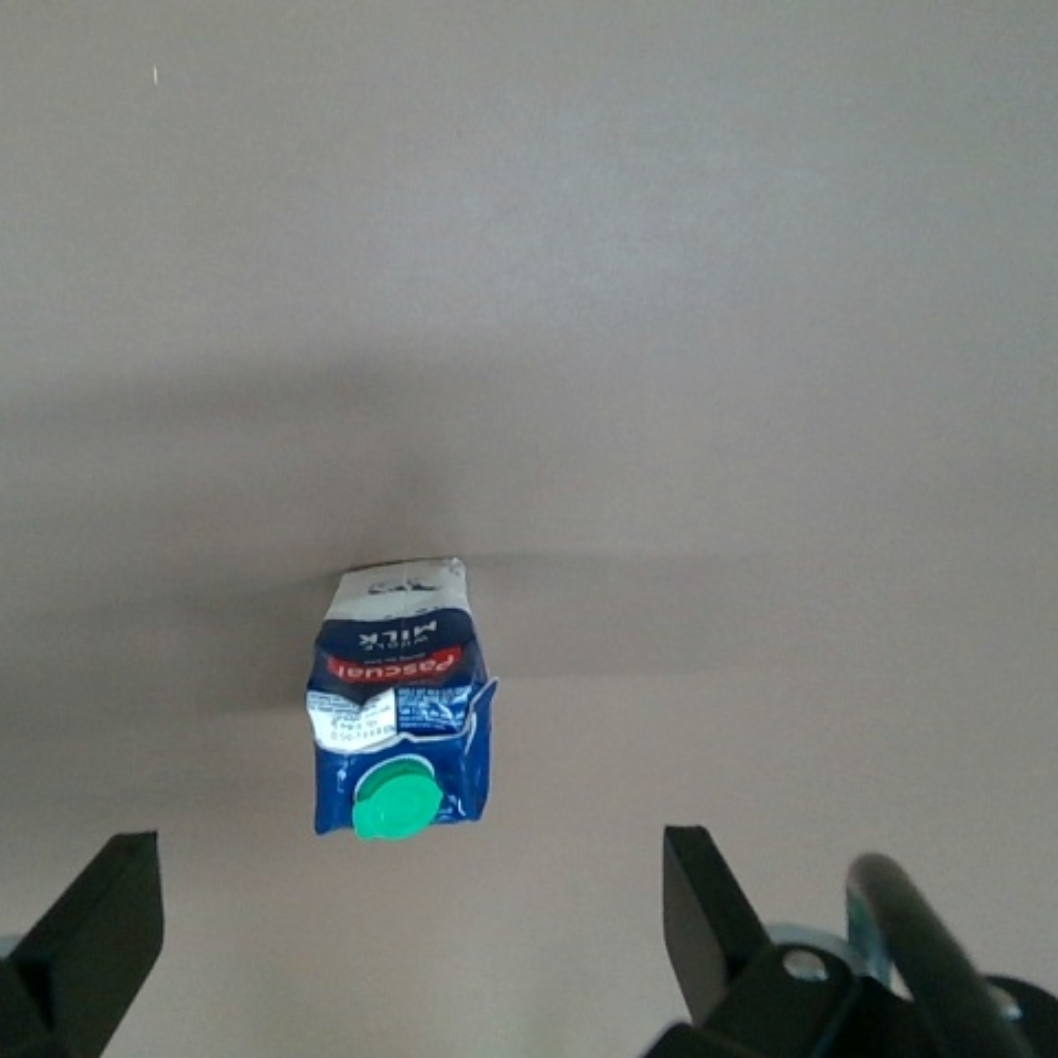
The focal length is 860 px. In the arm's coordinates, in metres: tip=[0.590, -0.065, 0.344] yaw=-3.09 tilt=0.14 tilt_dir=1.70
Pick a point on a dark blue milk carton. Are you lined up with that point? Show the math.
Dark blue milk carton: pixel (402, 688)
Going straight down, the gripper lands at: (435, 489)
Error right in the picture: about -0.011 m
Error up in the picture: about -0.037 m
Picture right, in the arm's axes = (cos(yaw), sin(yaw)) = (cos(-3.09), sin(-3.09)) = (-0.999, -0.052)
Picture up, in the arm's axes = (-sin(yaw), cos(yaw)) = (0.052, -0.999)
Move = error right * picture right + error up * picture up = -0.011 * (-0.999, -0.052) + (-0.037) * (0.052, -0.999) = (0.009, 0.038) m
New position = tip + move = (0.590, -0.065) + (0.009, 0.038) = (0.599, -0.027) m
Distance to move = sqrt(0.009^2 + 0.038^2) = 0.039 m
Lined up (within 0.02 m)? 0.039 >= 0.02, so no
